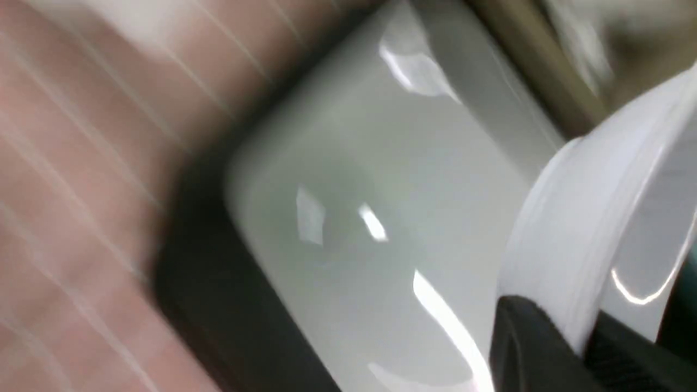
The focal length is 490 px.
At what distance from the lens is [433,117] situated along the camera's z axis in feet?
1.204

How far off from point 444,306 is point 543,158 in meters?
0.135

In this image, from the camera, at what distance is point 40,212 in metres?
0.322

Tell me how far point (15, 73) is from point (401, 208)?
0.891 feet

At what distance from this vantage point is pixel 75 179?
325mm

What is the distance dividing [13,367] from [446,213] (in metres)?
0.305

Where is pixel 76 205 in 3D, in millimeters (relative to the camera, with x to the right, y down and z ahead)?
(-185, 0, 325)

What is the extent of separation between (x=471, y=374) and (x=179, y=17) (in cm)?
32.1

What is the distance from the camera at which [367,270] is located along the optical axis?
0.353m

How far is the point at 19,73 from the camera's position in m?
0.321

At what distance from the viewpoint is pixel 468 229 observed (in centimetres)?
36.6

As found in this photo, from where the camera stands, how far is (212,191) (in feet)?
1.112

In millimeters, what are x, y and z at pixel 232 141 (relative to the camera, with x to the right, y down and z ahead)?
(-87, -44, 343)

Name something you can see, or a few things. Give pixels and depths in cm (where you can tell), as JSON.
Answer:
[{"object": "tray", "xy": [218, 305], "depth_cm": 33.5}, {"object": "plate", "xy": [349, 218], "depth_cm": 35.4}, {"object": "dish", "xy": [599, 207]}]

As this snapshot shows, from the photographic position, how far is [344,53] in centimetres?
35.8
